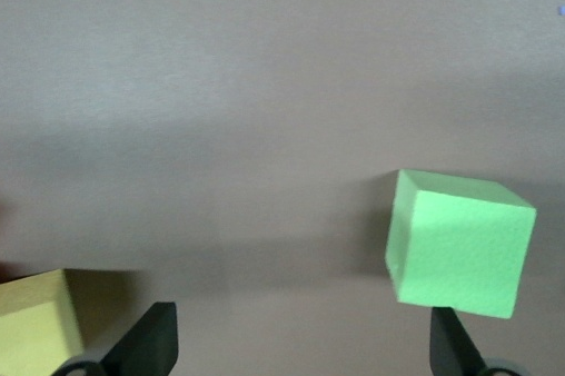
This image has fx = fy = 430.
How far must I translate sideways so my jaws align with the yellow block at (25, 326) (cm)? Just the number. Positive means right. -> -16.2
Tell me the gap between the fingertips and the green block at (459, 231). Measure in cm. Just the number. -> 9.2
Depth of the yellow block at (25, 326) from the viewer (cm)? Just the number. -> 24.0
